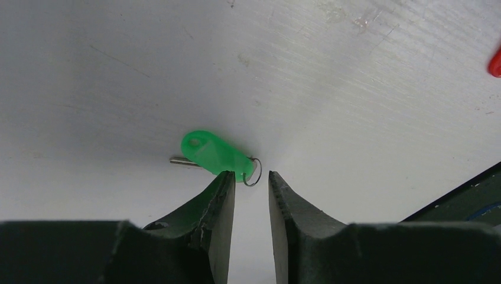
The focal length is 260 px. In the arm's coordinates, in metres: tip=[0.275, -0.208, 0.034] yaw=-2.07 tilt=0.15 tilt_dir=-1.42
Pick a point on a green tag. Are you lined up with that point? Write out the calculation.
Green tag: at (205, 150)
Going straight down, the gripper lands at: (249, 163)
Offset right in the image ≈ -0.025 m
Offset up in the image ≈ 0.014 m
Image right, in the arm's axes = (cos(yaw), sin(yaw)) = (cos(-2.07), sin(-2.07)) = (-0.479, -0.878)
Image up, in the arm's axes = (-sin(yaw), cos(yaw)) = (0.878, -0.479)
Move = offset right · image right + offset up · image up = -0.025 · (-0.479, -0.878) + 0.014 · (0.878, -0.479) = (0.024, 0.015) m
Goal = tip + move = (0.275, -0.208) + (0.024, 0.015) = (0.299, -0.193) m
Length of the move = √(0.024² + 0.015²) = 0.028 m
Lined up (within 0.02 m)? 0.028 ≥ 0.02, so no
